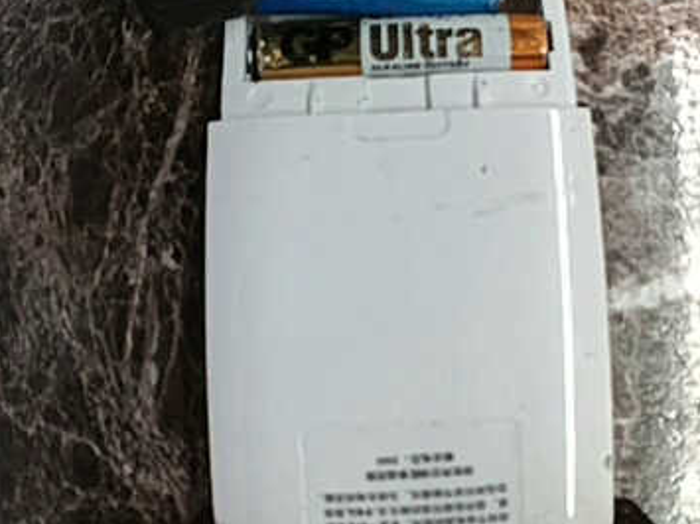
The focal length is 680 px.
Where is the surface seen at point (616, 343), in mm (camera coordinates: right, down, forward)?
(42, 14, 101)

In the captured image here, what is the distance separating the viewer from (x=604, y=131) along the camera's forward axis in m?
0.10

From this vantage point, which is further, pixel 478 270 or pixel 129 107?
pixel 129 107

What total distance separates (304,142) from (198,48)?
3.5 cm

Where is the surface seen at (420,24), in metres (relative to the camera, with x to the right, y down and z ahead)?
(0.010, -0.034, 0.093)

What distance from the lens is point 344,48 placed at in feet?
0.31

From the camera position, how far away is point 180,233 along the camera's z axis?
0.11m

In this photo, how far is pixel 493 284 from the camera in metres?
0.09

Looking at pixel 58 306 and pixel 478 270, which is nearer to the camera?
pixel 478 270

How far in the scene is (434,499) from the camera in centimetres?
8.4

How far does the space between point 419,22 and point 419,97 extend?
12 mm

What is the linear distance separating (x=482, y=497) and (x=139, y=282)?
0.06m

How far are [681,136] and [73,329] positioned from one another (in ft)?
0.35

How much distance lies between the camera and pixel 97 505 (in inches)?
4.19

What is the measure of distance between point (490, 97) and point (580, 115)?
1.3 cm

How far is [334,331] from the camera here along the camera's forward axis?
0.09 meters

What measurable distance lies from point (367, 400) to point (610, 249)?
0.05m

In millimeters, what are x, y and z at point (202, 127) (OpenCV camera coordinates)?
(-25, -22, 110)

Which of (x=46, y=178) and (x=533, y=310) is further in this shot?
(x=46, y=178)

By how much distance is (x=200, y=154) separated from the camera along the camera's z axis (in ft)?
0.36

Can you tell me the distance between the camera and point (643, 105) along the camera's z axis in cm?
10.3
